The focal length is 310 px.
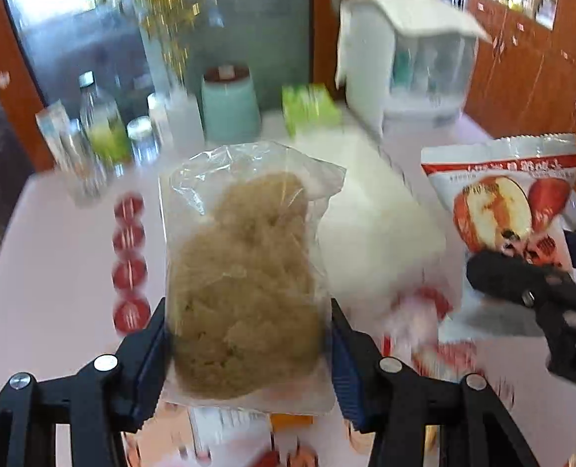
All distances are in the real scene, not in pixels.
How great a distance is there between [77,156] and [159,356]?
57.3 centimetres

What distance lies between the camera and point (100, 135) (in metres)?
0.46

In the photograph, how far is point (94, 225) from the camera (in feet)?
1.52

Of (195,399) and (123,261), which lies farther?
(123,261)

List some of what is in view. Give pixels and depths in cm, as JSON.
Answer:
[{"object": "green box", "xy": [308, 108], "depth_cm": 55.3}, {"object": "teal canister", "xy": [229, 105], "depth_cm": 52.0}, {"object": "white appliance", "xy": [410, 56], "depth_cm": 48.3}, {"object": "pink table", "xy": [57, 284], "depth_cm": 38.6}]

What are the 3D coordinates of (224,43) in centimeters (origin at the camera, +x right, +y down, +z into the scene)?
(-11.8, -39.3, 53.2)

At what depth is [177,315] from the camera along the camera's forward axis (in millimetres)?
99

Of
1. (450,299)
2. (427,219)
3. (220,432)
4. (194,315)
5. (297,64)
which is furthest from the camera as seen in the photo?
(297,64)

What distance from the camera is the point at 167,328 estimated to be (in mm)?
98

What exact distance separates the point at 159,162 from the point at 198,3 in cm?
33.6

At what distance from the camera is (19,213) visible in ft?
1.56

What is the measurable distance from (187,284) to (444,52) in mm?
642

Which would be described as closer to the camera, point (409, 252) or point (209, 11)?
point (409, 252)

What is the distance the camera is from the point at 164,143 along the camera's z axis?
567 millimetres

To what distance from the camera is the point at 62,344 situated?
1.074 feet

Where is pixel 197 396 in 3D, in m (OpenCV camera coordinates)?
(-0.032, 0.062, 0.099)

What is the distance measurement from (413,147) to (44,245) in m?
0.77

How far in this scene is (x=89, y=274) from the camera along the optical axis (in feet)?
1.32
